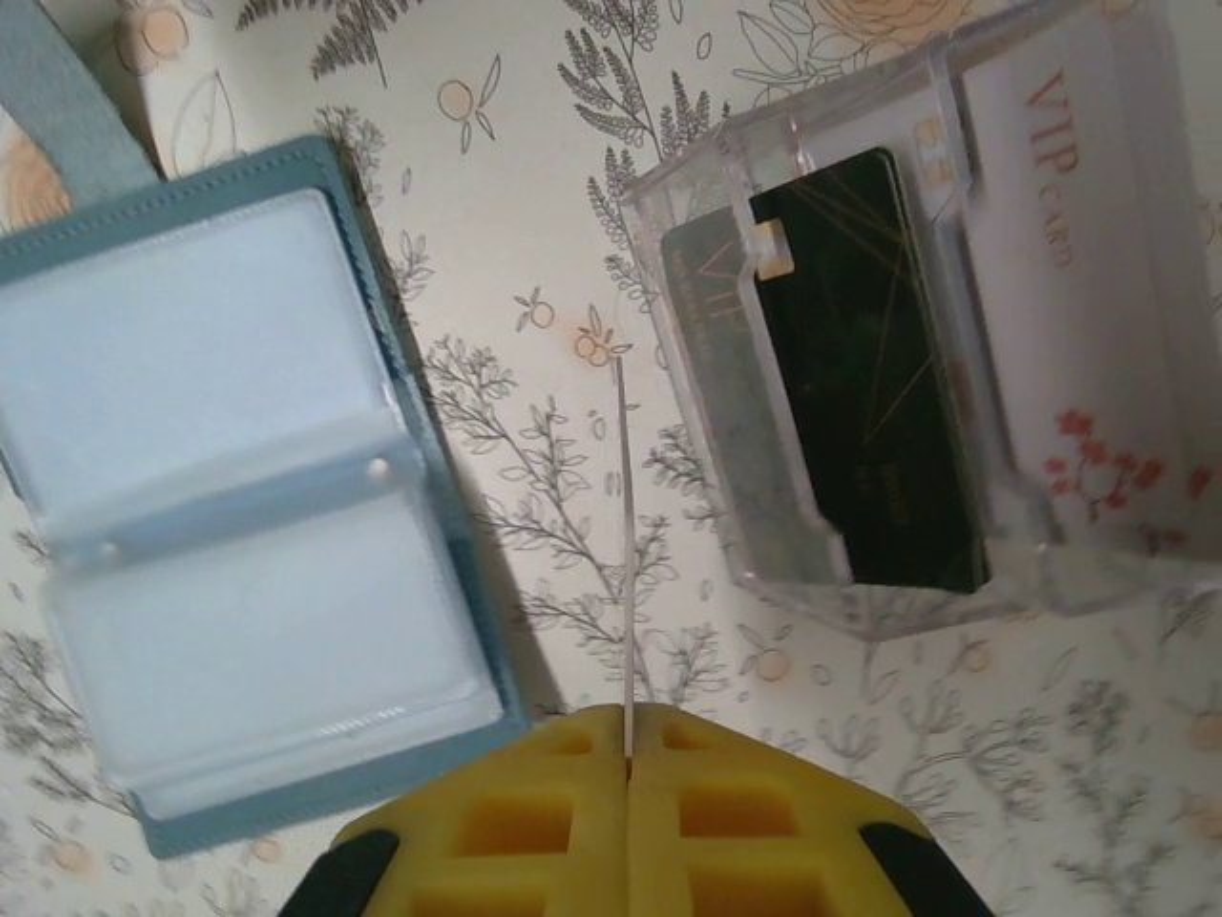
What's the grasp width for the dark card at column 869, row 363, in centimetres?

about 3.0 cm

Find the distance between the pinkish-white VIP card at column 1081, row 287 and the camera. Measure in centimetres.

about 12.7 cm

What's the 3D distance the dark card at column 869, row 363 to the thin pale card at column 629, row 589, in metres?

about 0.083 m

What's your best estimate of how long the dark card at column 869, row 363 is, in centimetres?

about 8.5 cm

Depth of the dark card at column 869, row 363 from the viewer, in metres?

about 0.144 m

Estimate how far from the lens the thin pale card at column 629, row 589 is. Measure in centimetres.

about 19.1 cm

